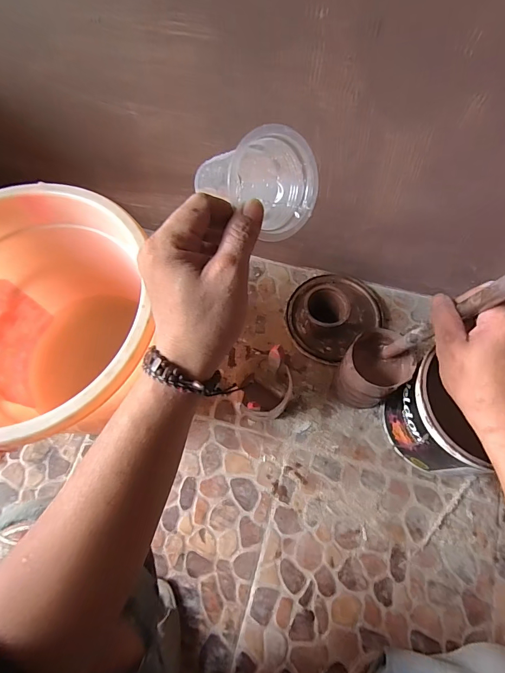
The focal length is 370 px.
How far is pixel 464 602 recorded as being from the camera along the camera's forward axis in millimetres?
541

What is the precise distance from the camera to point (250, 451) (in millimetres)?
618

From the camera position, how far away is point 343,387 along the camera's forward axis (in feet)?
1.928

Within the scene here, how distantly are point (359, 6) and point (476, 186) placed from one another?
264 millimetres

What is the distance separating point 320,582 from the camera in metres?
0.551

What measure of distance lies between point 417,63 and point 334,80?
0.085 metres

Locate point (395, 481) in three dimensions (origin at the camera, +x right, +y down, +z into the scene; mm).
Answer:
(227, 231, 593)

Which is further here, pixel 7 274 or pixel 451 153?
pixel 7 274

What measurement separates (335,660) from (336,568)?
111mm

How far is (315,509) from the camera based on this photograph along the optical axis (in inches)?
22.94

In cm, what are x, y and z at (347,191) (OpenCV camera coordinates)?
(13.8, -21.0, 54.1)

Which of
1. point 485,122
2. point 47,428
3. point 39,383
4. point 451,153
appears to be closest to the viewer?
point 47,428

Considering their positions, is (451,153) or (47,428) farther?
(451,153)

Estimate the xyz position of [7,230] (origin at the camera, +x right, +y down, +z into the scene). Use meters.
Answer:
(-0.334, -0.145, 0.509)

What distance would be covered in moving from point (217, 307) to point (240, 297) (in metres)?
0.016

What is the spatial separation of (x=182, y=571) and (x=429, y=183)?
0.660 m

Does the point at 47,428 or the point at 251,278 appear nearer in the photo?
the point at 47,428

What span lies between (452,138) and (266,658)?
28.30 inches

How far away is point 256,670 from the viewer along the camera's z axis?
1.690 ft

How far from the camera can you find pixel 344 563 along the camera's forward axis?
558 millimetres

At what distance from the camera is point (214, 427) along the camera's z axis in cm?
62.6

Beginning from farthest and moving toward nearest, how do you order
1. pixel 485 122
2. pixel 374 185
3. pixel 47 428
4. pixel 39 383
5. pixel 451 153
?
pixel 39 383
pixel 374 185
pixel 451 153
pixel 485 122
pixel 47 428

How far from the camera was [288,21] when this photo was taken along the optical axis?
0.376m
